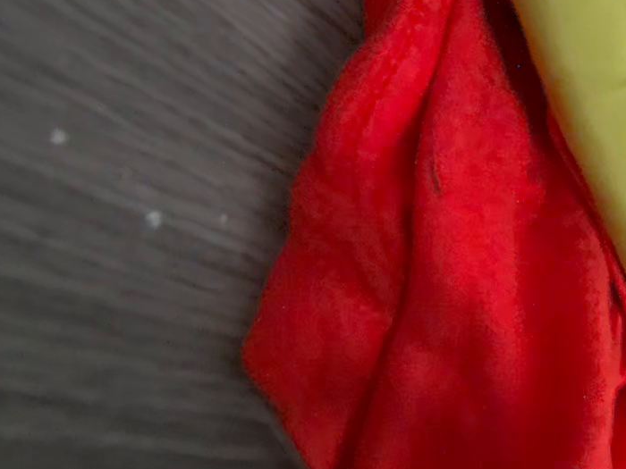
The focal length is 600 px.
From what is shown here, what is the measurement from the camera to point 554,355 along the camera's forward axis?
10.5 cm

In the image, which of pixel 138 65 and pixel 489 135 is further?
pixel 489 135

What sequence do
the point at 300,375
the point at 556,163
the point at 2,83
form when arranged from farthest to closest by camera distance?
the point at 556,163, the point at 300,375, the point at 2,83

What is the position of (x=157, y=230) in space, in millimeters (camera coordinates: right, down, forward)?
(-20, -1, 87)

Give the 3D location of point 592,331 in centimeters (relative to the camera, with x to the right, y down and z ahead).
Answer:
(5.3, 1.7, 10.7)

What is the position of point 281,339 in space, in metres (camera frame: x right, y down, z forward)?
(-0.004, 0.014, 0.093)

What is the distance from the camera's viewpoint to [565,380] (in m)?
0.103

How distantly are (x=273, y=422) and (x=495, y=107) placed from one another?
2.54 inches

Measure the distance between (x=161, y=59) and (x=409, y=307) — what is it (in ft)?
0.165

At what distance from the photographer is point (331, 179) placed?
0.094m

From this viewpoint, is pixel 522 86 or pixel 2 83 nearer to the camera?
pixel 2 83

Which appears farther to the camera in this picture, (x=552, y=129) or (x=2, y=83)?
(x=552, y=129)

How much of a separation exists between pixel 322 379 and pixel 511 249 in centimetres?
4.1

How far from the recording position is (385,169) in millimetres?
97

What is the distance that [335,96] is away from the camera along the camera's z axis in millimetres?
95

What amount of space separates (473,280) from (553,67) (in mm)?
38

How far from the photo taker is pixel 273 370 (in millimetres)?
94

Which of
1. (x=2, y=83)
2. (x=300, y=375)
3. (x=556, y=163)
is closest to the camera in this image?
(x=2, y=83)

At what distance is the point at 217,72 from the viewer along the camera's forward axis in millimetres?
91

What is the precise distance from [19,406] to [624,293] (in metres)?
0.111

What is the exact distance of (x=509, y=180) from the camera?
109 millimetres

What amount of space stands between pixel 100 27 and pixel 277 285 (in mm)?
41

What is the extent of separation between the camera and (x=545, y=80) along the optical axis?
0.101 meters
